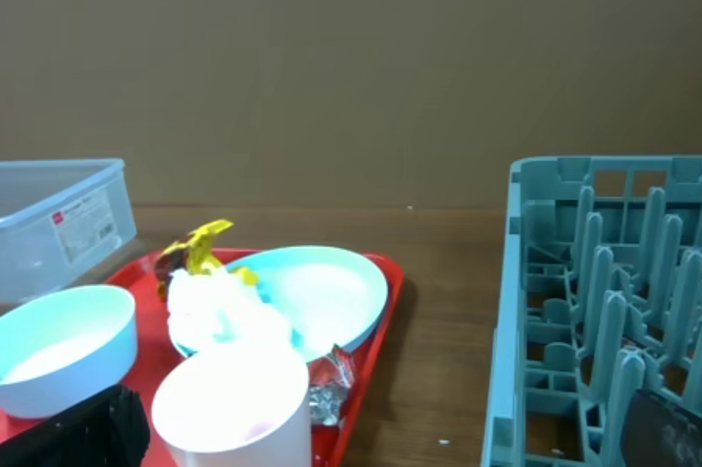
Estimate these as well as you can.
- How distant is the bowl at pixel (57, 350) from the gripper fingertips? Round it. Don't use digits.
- forty-two centimetres
